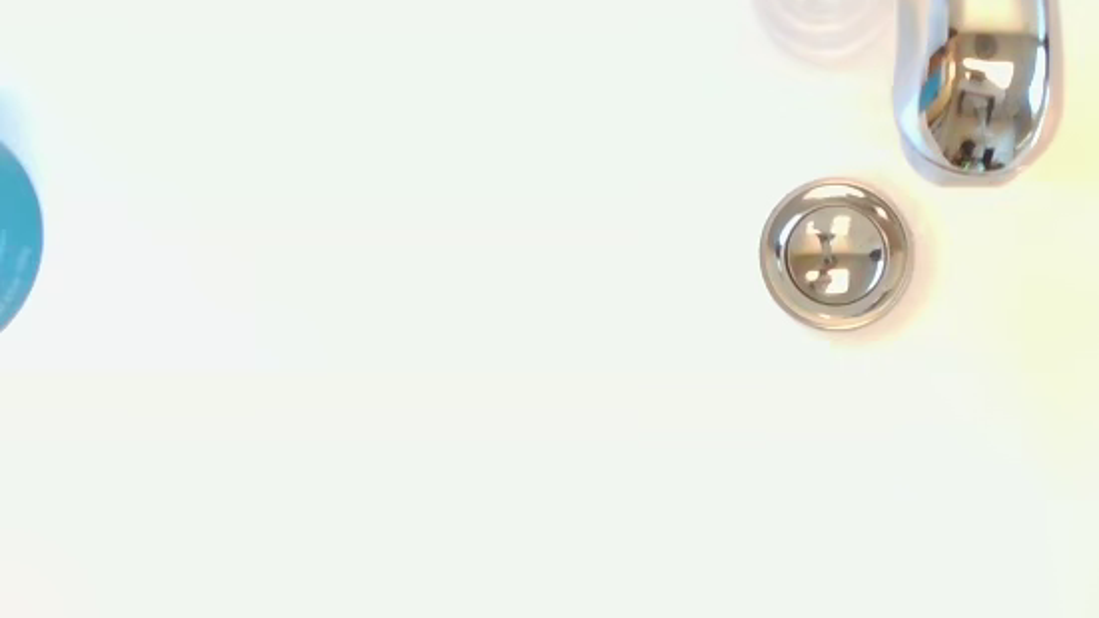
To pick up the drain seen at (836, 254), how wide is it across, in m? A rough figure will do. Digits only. 0.06
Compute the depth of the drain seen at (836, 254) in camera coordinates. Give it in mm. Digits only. 462
